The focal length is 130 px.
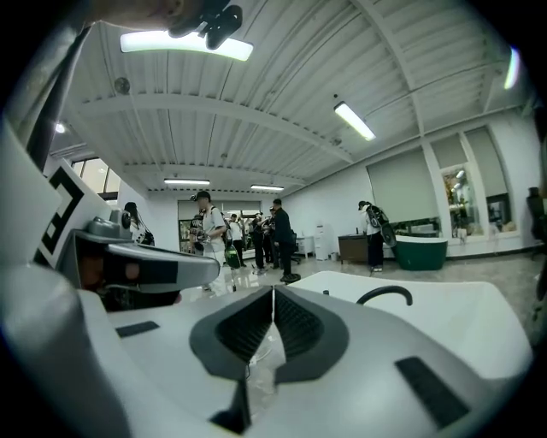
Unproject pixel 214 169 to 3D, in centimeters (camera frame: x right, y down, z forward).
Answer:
(-153.4, -131.5, 306.0)

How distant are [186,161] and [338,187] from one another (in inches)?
169.58

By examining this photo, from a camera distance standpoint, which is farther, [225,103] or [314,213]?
[314,213]

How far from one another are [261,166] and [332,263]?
3.350 m

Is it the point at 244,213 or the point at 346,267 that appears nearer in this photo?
the point at 346,267

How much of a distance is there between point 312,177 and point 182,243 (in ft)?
17.435

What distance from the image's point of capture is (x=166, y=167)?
245.5 centimetres

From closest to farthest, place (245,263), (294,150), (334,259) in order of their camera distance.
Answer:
1. (294,150)
2. (334,259)
3. (245,263)

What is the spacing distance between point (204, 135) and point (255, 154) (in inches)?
47.24

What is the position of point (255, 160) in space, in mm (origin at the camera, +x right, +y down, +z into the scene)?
(-460, -1530, 3099)

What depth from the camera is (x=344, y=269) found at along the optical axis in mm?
2684

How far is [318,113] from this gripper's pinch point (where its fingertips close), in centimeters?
256.7

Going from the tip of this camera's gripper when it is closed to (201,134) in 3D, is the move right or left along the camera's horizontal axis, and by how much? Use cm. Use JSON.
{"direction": "left", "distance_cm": 130.5}

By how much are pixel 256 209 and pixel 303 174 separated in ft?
7.894

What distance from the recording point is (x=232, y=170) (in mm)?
3263

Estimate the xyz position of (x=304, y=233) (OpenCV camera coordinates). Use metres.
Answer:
(1.225, 0.507, 5.071)

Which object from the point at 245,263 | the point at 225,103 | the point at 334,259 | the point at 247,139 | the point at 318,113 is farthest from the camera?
the point at 245,263

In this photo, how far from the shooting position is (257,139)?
2.335 m

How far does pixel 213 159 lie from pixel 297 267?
11.700ft

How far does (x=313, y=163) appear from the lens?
3530mm

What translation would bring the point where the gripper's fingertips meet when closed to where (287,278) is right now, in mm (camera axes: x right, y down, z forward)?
(241, 952, 2016)

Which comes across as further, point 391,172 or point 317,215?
point 317,215

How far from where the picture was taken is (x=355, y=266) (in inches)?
108.20

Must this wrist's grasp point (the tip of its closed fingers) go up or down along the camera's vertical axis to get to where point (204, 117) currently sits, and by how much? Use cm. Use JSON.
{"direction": "up", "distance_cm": 166.1}

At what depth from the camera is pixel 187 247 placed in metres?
4.265

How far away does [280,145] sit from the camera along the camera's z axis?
2581 millimetres

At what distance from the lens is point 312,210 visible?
15.469ft
